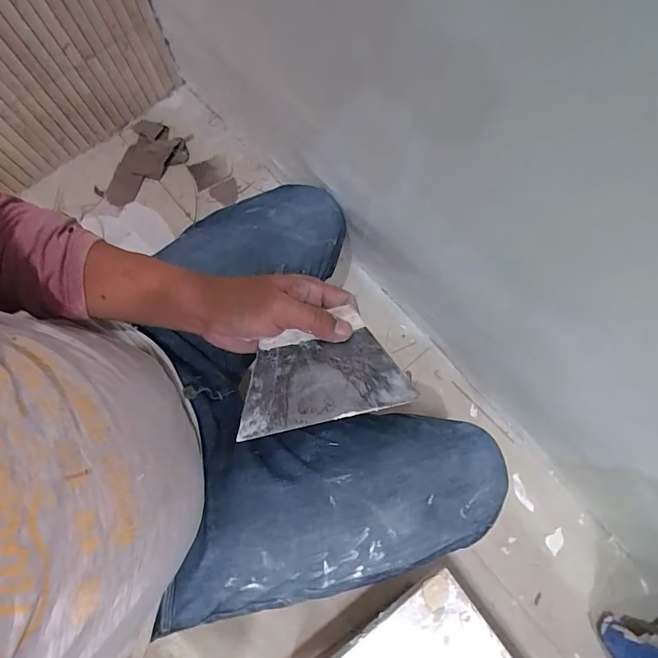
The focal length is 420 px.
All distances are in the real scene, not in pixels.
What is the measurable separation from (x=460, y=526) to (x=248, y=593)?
0.234 metres

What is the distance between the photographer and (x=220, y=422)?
0.473 metres

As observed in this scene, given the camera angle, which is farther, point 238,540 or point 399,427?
point 399,427

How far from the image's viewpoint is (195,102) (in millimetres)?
963

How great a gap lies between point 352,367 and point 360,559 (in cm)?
21.9

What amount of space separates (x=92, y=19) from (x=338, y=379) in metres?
0.826

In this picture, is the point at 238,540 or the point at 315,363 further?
the point at 238,540

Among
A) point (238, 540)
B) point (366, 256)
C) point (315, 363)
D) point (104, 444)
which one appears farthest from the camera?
point (366, 256)

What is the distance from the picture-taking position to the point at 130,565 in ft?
0.938

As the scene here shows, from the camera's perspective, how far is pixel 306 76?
18.44 inches

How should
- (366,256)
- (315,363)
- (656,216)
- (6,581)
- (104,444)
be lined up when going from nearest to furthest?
(6,581)
(104,444)
(315,363)
(656,216)
(366,256)

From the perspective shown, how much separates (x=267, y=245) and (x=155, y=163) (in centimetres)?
47.2

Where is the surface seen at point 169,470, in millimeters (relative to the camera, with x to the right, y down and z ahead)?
(-127, 113, 332)

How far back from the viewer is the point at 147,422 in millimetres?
331

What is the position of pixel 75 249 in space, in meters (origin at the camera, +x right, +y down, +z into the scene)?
(-0.220, -0.069, 0.361)

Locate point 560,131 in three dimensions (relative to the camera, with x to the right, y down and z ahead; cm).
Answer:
(20.7, -17.6, 37.3)

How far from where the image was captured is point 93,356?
0.336m

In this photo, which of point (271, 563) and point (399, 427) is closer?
point (271, 563)

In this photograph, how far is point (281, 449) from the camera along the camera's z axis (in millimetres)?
460

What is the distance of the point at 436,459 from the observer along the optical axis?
1.525 feet

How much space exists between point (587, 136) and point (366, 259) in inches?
16.75

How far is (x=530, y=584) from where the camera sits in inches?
26.91

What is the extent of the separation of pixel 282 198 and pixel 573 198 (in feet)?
1.245
